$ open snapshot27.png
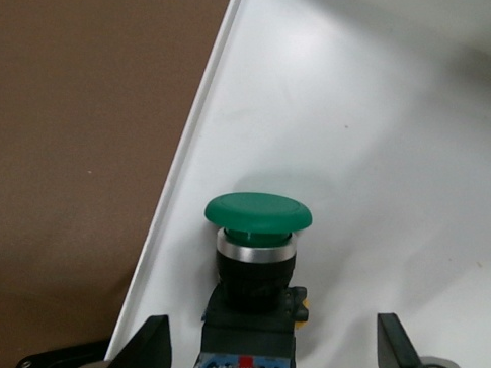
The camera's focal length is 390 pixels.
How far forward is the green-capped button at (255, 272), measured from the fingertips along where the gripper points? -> I'd say 0.3 inches.
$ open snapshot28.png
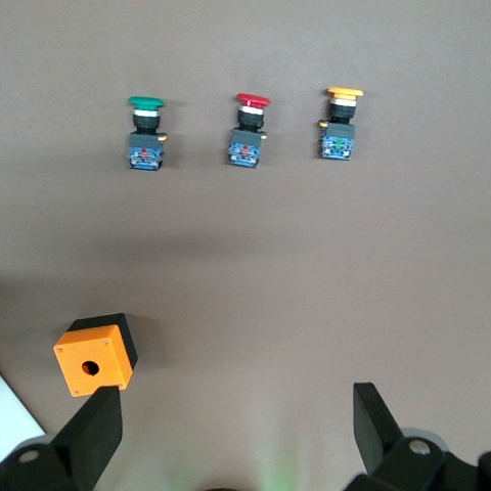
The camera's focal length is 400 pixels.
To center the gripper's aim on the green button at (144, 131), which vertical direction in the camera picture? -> Shift up.
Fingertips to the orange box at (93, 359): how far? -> Roughly 15.2 inches.
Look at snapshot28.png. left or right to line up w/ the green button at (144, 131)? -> Left, no doubt.
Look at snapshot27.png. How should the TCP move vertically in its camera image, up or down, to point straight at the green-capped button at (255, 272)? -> Up, in the image.
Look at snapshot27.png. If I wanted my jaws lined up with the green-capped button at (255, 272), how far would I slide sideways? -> Best guess: 0.3 inches left.
